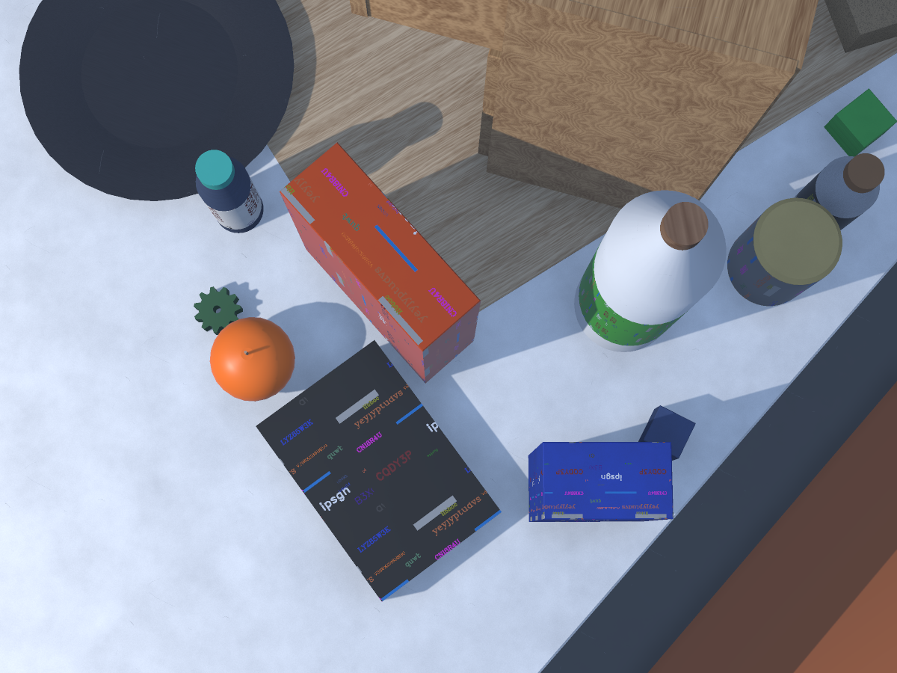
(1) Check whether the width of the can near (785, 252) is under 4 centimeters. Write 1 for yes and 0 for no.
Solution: 0
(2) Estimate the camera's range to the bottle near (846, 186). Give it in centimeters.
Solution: 108.7 centimeters from the camera.
